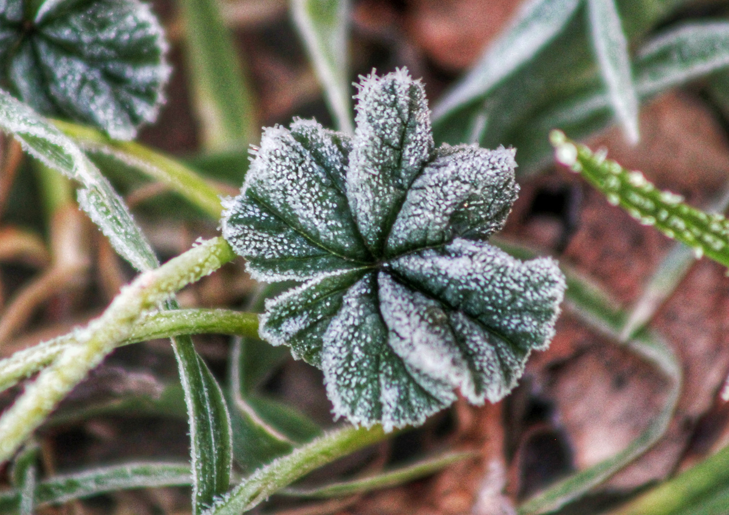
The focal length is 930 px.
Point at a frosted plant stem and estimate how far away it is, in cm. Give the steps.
Position in the image: (149, 165)
Opposite edges: (53, 120), (219, 200)
Span in the image = sqrt((219 - 53)^2 + (200 - 120)^2) = 184 px
True span ≈ 1.8 cm
Distance = focal length * true span / span in the image = 930 * 1.8 / 184 = 9.1 cm
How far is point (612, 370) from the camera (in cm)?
10.3
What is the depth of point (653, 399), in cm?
10.1
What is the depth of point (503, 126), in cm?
10.2
